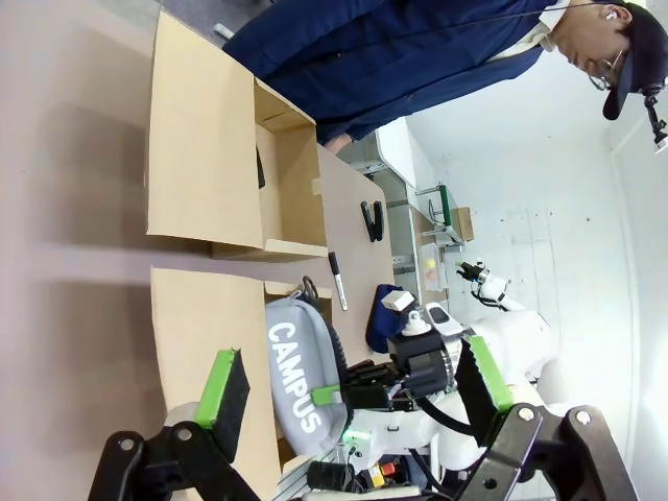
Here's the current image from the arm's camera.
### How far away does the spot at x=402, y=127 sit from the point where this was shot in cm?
approx. 183.8 cm

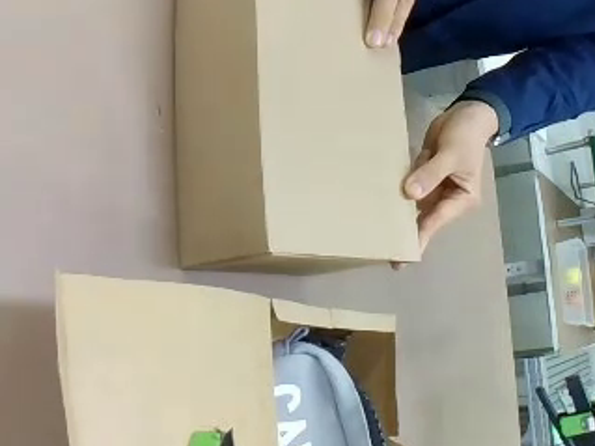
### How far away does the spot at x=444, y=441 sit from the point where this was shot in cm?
approx. 85.9 cm

